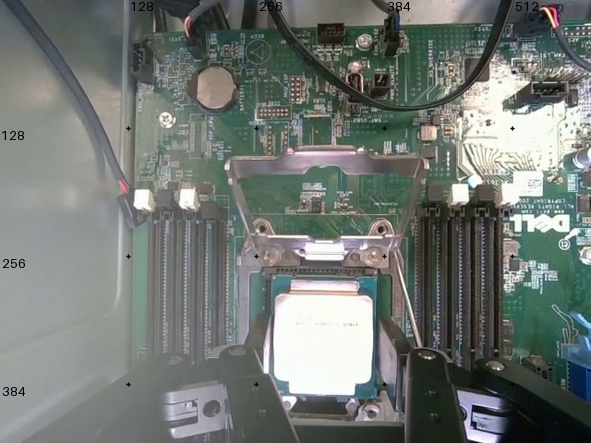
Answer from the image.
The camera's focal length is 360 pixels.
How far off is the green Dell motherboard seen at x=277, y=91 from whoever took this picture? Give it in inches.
Depth: 6.8 inches.
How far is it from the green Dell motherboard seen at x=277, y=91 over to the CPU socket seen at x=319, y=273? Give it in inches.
Somewhere around 3.5 inches.
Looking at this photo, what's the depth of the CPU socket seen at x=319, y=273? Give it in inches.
Approximately 6.5 inches.
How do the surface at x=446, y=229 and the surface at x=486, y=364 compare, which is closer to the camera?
Pretty sure it's the surface at x=486, y=364.
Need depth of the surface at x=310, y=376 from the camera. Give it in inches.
The depth is 6.0 inches.
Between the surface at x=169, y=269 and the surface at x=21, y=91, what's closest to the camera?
The surface at x=21, y=91, I think.
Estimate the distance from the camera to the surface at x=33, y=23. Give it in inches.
Roughly 4.5 inches.
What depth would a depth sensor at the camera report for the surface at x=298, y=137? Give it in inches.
It's roughly 6.8 inches from the lens.
